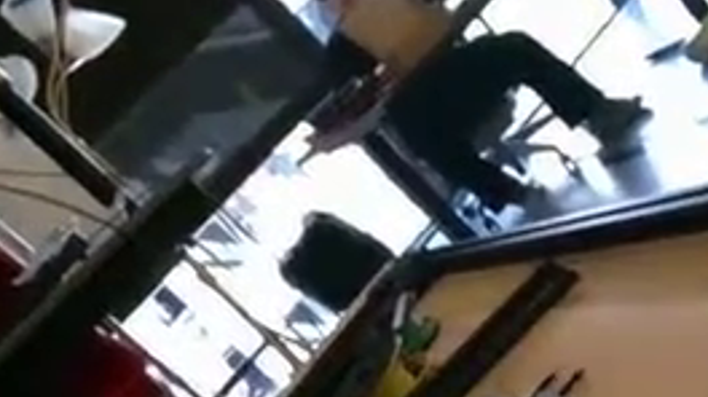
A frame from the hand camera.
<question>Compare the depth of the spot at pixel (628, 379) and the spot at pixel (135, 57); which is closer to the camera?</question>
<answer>spot at pixel (628, 379)</answer>
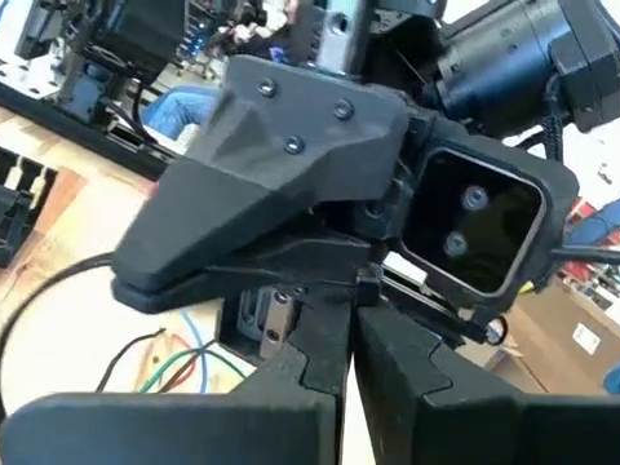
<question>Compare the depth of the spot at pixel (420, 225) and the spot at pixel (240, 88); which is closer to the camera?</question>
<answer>spot at pixel (240, 88)</answer>
